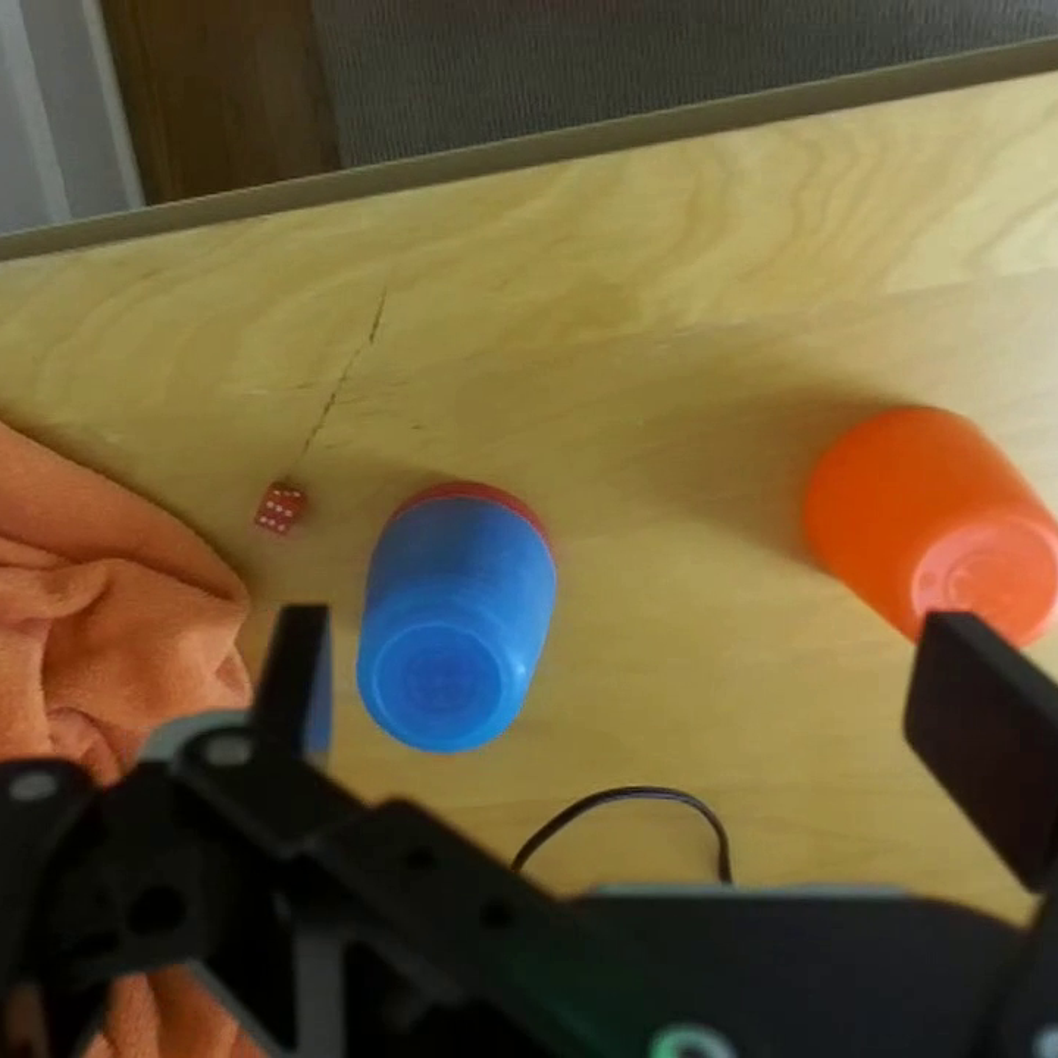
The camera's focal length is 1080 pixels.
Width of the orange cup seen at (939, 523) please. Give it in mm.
Approx. 65 mm
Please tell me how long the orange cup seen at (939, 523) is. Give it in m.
Approx. 0.102 m
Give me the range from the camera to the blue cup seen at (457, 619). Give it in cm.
Approx. 34.6 cm
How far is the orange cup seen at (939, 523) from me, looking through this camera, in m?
Approx. 0.334 m
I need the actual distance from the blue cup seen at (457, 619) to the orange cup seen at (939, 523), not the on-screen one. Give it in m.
Approx. 0.152 m
